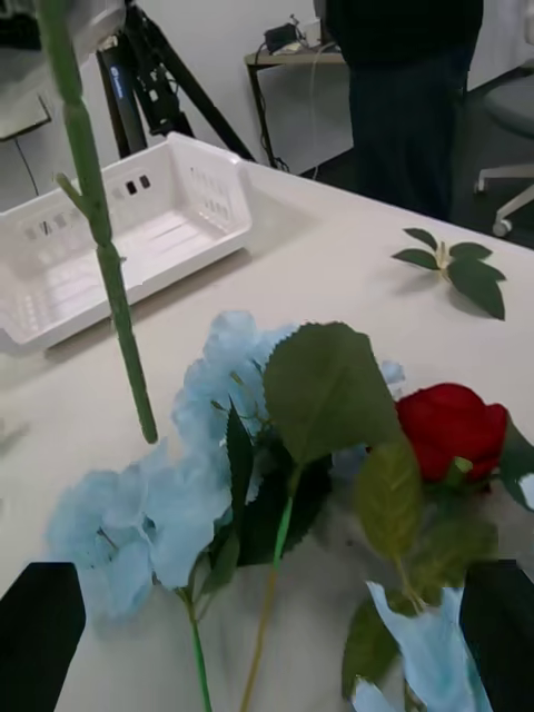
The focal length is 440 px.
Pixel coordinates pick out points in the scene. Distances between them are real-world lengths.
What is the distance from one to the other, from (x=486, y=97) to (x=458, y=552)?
195.9 cm

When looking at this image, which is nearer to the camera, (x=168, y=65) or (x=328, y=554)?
(x=328, y=554)

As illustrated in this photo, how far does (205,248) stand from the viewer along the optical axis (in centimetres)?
55.8

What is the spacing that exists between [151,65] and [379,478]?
0.931m

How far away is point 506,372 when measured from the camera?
13.99 inches

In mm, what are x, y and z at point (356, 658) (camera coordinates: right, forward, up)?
(51, 234, -162)

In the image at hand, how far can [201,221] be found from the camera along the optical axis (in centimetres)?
69.4

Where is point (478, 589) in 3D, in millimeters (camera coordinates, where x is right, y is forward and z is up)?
(46, 92, -49)

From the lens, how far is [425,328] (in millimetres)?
415

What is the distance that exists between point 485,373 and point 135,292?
39.5cm

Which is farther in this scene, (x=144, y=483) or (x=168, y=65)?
(x=168, y=65)

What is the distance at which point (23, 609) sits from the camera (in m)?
0.080

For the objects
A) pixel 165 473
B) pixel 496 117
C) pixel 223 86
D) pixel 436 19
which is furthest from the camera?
pixel 223 86

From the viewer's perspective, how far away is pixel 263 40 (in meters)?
2.043

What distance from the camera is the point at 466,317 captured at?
41.3 centimetres

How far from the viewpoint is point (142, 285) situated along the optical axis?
1.761ft

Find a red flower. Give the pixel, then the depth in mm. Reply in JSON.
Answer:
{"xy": [448, 428], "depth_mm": 256}

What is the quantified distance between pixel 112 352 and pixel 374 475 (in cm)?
36.4
